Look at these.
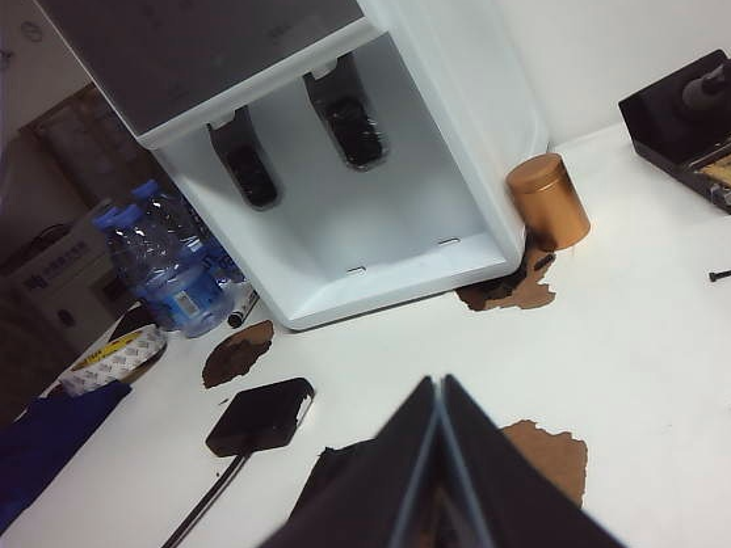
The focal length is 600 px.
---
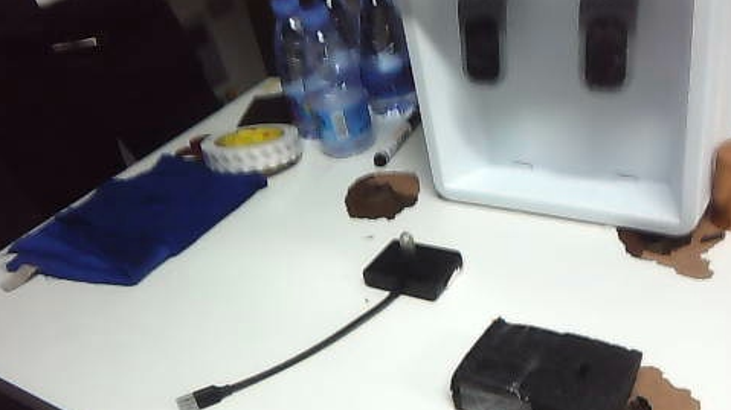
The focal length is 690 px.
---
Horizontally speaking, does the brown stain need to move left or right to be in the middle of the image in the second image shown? left
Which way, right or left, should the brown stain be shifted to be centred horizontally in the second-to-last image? right
